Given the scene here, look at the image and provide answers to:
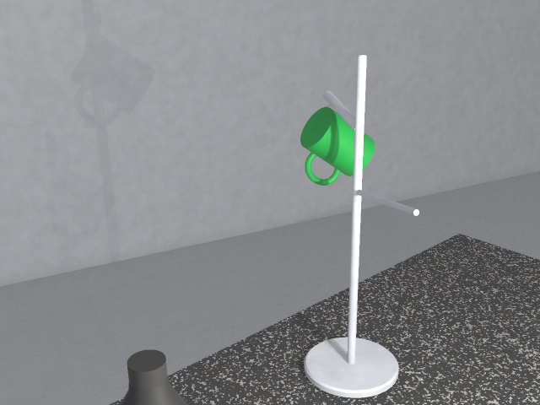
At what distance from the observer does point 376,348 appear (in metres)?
1.030

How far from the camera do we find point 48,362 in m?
2.554

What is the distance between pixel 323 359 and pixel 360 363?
58mm

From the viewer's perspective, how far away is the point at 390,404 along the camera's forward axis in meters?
0.922

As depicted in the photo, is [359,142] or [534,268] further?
[534,268]

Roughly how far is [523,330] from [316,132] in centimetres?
51.3

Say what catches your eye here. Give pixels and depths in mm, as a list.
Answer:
- mug (332, 144): 937 mm

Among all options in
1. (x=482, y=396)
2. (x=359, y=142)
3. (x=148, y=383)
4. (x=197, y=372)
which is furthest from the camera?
(x=197, y=372)

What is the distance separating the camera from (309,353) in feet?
3.351

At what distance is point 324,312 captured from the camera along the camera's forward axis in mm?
1165

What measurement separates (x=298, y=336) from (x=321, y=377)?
140mm

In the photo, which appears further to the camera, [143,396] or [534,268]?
[534,268]

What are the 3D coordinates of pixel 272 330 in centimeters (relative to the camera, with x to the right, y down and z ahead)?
(0.4, 22.2, 111.2)

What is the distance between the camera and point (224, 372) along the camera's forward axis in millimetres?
1000

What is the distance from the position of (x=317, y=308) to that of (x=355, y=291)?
245mm

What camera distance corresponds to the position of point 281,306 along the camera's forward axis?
115.71 inches

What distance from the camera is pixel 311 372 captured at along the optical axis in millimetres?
973

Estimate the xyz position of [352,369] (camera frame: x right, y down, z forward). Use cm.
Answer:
(12.6, 25.6, 97.8)
